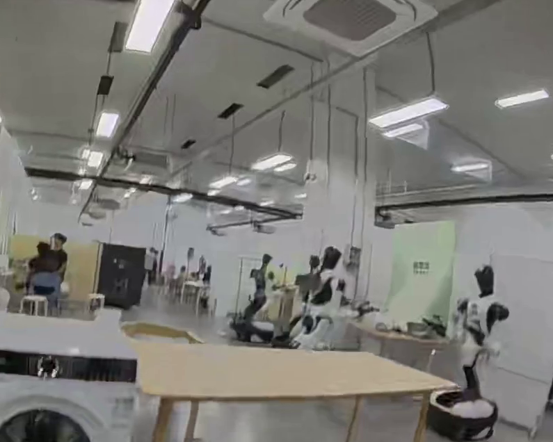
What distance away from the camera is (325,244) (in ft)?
21.74

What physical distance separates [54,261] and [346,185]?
4.96 m

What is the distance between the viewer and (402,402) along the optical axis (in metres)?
4.15

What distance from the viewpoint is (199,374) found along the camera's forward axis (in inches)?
55.91

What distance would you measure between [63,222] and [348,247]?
5.31 metres

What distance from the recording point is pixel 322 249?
21.850 ft

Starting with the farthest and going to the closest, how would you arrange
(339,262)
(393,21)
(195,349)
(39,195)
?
(39,195) → (339,262) → (393,21) → (195,349)

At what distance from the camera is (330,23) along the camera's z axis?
10.336 ft

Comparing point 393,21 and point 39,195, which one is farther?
point 39,195

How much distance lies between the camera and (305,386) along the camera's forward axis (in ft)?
5.01

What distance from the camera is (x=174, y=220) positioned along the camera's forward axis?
25.237ft

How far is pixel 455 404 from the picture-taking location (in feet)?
10.82

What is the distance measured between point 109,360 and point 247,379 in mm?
601

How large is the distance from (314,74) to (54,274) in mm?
5650

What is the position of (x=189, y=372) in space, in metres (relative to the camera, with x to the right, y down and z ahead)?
(-0.314, 0.579, 1.413)

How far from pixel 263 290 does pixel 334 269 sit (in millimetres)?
2554

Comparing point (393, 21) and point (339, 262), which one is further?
point (339, 262)

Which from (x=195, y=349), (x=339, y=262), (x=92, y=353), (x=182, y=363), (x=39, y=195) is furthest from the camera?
(x=39, y=195)

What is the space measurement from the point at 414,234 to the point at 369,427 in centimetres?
271.8

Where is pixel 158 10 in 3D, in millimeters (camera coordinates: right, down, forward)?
(-873, -1927, 3196)

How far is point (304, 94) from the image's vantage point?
6504 mm

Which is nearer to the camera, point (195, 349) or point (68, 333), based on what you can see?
point (68, 333)

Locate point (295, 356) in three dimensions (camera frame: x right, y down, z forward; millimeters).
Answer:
(129, 726, 2125)
